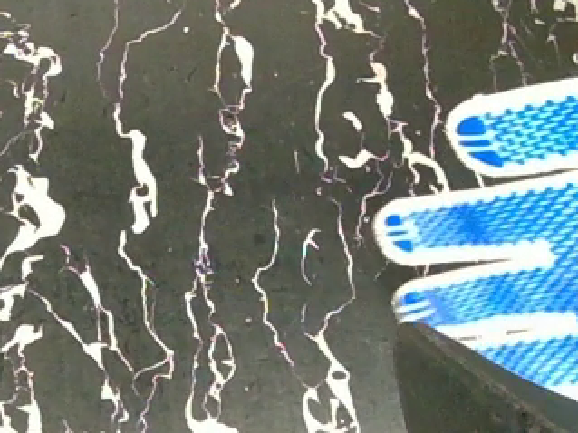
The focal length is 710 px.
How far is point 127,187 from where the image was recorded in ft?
1.137

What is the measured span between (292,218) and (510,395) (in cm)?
25.3

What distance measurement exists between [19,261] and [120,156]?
0.072m

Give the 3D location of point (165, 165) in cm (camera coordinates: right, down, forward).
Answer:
(-6.2, -2.5, 35.1)

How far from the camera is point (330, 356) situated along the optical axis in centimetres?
34.2

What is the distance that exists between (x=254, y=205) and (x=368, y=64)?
9.6 centimetres

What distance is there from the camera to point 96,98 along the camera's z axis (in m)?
0.354

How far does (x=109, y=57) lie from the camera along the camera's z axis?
0.360 meters

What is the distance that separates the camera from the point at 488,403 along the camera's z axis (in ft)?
0.338

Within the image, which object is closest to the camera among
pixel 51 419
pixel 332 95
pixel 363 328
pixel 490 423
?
pixel 490 423

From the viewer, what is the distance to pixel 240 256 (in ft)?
1.136

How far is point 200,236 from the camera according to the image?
346mm

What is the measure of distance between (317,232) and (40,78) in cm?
16.1

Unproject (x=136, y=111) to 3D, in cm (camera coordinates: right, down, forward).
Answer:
(-7.7, -5.3, 35.6)

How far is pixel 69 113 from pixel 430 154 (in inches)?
7.20

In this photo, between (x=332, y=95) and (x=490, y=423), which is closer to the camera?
(x=490, y=423)

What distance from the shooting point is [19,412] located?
0.317 metres

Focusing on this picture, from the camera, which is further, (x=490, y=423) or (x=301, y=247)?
(x=301, y=247)

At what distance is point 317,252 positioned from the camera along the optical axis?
0.352 meters

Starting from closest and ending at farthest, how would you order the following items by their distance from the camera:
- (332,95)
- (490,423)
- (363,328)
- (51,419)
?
(490,423) → (51,419) → (363,328) → (332,95)

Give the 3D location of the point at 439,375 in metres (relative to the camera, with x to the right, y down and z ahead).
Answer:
(0.025, 0.027, 0.125)

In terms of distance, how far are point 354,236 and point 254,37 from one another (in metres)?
0.115
